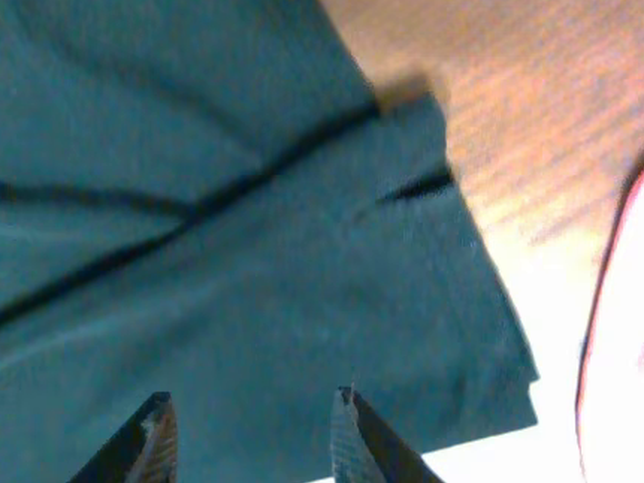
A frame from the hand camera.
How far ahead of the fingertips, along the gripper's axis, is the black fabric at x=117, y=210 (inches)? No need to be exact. 6 inches.
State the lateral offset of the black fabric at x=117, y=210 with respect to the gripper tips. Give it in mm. Left 67 millimeters.
